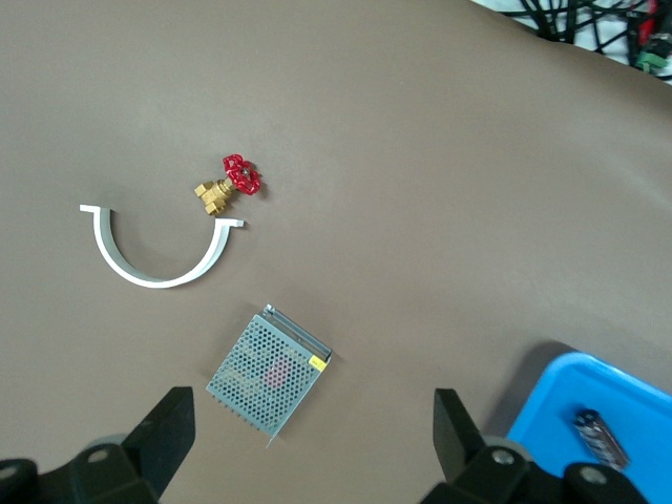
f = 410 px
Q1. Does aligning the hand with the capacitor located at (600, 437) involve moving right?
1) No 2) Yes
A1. 2)

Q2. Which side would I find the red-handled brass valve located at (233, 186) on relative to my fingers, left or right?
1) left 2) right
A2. 1)

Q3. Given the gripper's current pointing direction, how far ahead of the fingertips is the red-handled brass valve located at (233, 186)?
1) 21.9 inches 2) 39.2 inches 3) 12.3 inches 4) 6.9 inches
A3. 3)

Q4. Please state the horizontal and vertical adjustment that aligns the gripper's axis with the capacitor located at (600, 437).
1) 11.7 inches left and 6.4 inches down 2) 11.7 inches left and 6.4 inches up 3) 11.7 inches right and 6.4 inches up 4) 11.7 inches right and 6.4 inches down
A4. 4)

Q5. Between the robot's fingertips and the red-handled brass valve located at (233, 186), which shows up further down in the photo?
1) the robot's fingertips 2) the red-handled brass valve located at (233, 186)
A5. 1)

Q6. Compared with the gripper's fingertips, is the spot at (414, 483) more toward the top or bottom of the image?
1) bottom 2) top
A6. 1)

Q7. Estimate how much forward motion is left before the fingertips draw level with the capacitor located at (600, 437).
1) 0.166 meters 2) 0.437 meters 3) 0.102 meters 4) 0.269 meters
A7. 4)

